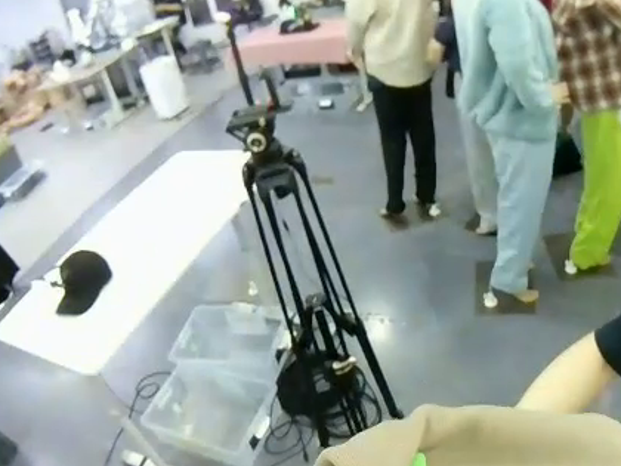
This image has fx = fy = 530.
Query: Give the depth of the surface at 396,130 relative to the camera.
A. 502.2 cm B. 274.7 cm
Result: B.
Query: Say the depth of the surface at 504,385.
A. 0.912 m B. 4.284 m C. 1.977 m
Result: C.
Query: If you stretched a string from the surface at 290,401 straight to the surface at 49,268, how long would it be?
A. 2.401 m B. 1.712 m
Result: A.
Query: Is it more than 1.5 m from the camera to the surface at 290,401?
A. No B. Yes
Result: B.
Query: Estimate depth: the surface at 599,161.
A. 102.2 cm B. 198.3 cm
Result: B.
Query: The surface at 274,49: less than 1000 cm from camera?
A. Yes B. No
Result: A.
